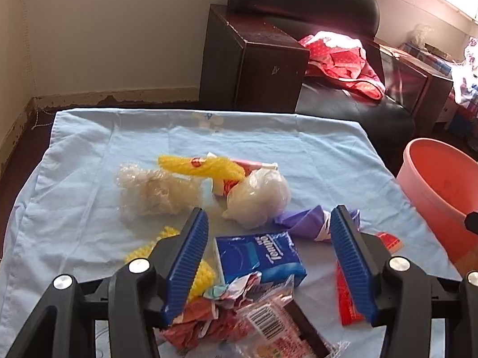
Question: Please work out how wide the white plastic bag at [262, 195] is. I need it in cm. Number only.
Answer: 4.8

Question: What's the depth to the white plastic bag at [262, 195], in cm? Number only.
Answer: 26.1

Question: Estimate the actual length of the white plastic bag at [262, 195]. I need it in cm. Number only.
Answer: 6.8

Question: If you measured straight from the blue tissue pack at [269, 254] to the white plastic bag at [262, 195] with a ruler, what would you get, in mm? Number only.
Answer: 57

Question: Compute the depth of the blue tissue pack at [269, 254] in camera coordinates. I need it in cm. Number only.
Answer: 23.2

